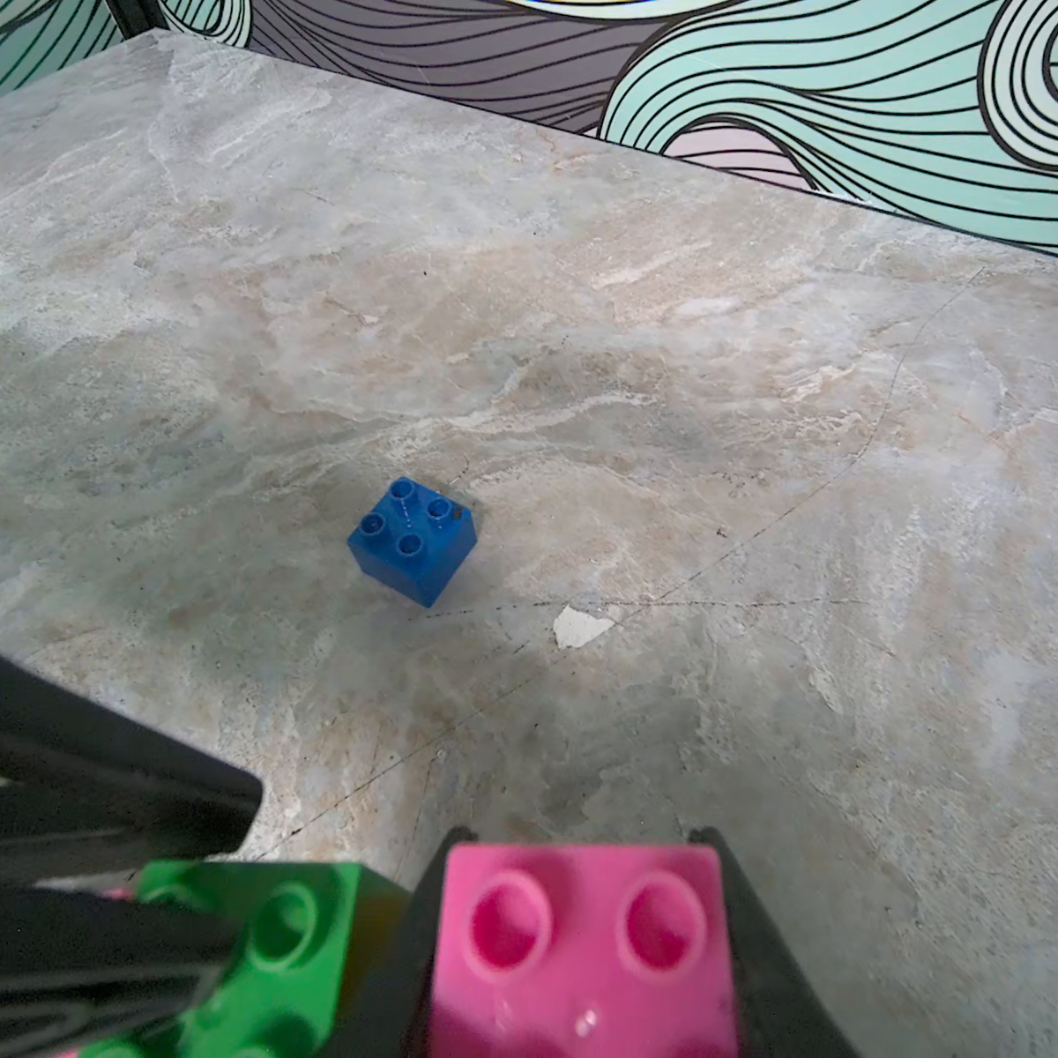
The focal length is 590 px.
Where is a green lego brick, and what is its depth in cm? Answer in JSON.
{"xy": [316, 912], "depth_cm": 8.1}
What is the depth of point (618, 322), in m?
0.308
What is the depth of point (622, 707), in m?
0.198
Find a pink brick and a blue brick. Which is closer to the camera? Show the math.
Pink brick: pixel (585, 938), depth ≈ 6.6 cm
Blue brick: pixel (415, 538), depth ≈ 20.7 cm
Depths: 6.6 < 20.7
Closer: pink brick
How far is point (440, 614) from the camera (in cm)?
21.5
